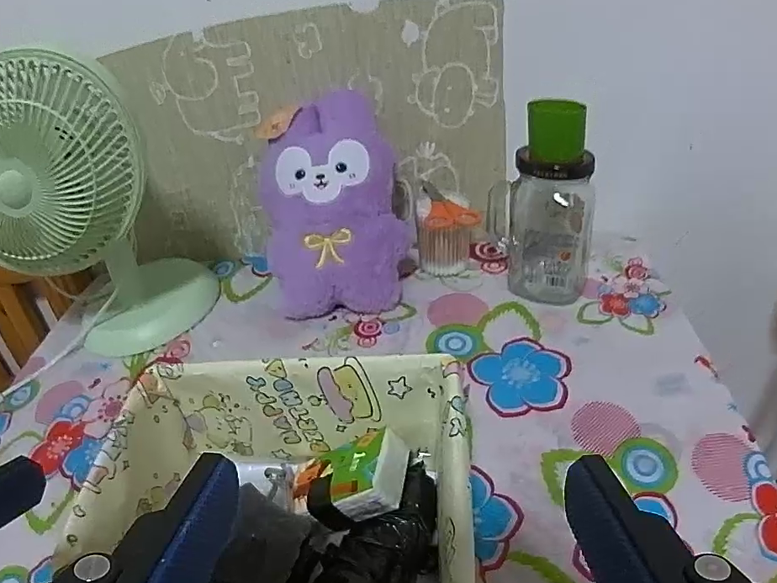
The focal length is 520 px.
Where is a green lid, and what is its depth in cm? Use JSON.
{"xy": [556, 123], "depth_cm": 39.7}
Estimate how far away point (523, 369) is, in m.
0.419
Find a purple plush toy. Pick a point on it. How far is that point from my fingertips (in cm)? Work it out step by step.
Where the fingertips would meet: pixel (405, 468), depth ~ 12.9 cm
Purple plush toy: pixel (327, 176), depth ~ 46.9 cm
Forward = object depth - fingertip depth = 46.9 - 12.9 = 34.0 cm
Right of the fingertips ~ -7.0 cm
Down from the fingertips ~ -17.7 cm
Straight-line distance = sqrt(forward**2 + right**2 + down**2) = sqrt(34.0**2 + (-7.0)**2 + (-17.7)**2) = 39.0 cm
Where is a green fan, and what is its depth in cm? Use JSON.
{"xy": [37, 161], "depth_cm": 31.9}
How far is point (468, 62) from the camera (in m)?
0.487
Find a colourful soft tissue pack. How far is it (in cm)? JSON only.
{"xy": [351, 484], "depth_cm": 27.0}
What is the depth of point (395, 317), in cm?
49.4
